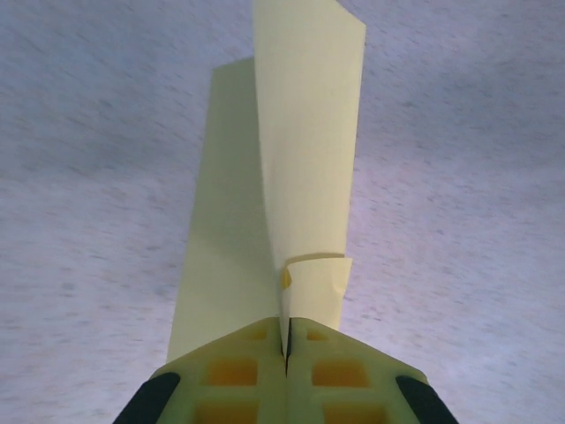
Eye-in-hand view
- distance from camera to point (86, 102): 265 millimeters
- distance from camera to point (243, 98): 295 millimeters
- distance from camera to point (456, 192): 338 millimeters
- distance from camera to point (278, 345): 74 millimeters
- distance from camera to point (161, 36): 287 millimeters
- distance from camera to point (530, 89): 383 millimeters
